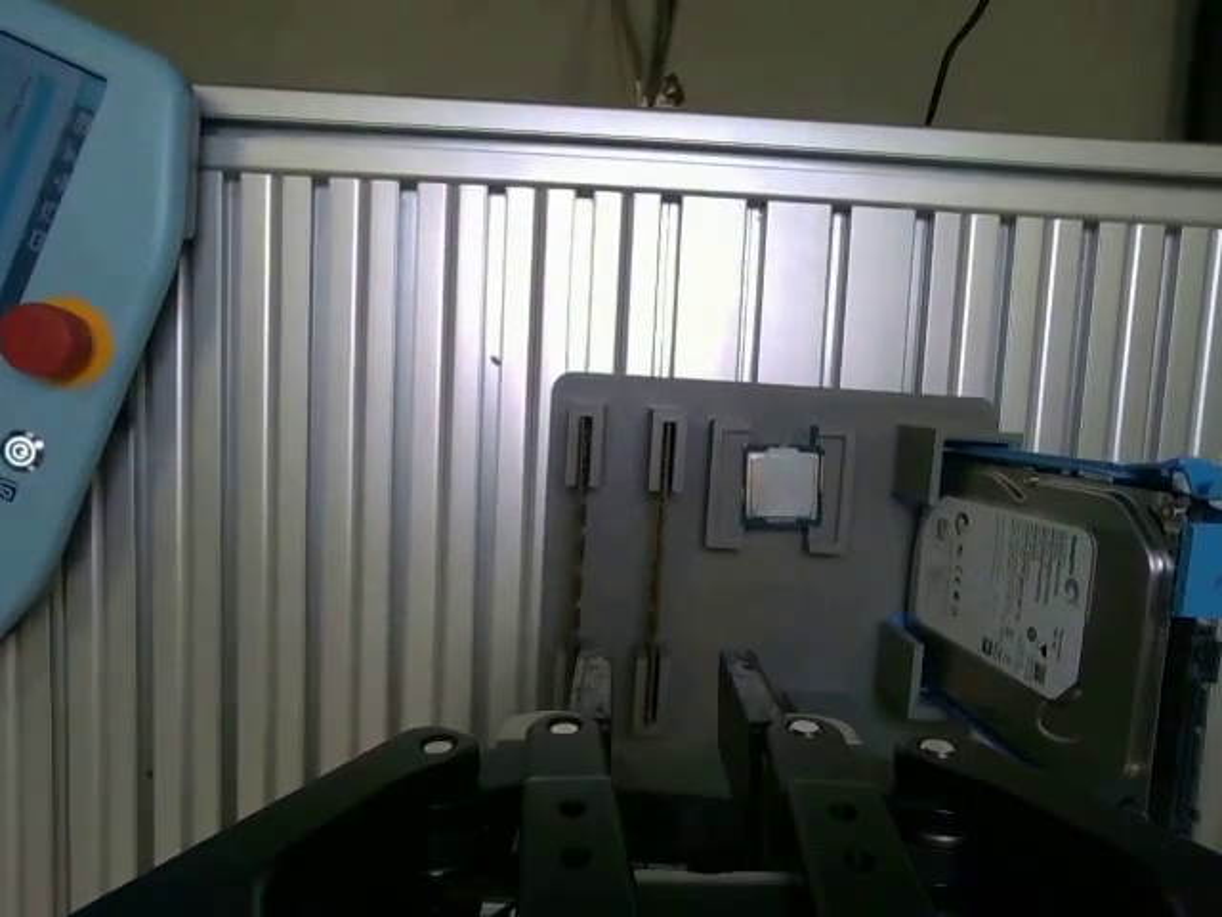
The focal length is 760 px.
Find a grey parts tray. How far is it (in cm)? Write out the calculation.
Position in the image: (799, 593)
Edges: (545, 550), (907, 571)
Span in pixels = √((907 - 545)² + (571 - 550)²) = 363 px
Physical span ≈ 17.0 cm
Depth = focal length · physical span / span in pixels = 760 · 17.0 / 363 = 35.6 cm
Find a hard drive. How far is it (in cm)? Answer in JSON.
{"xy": [1041, 572], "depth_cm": 25.5}
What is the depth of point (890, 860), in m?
0.08
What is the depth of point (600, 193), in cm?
34.4
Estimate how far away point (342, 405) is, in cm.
34.9
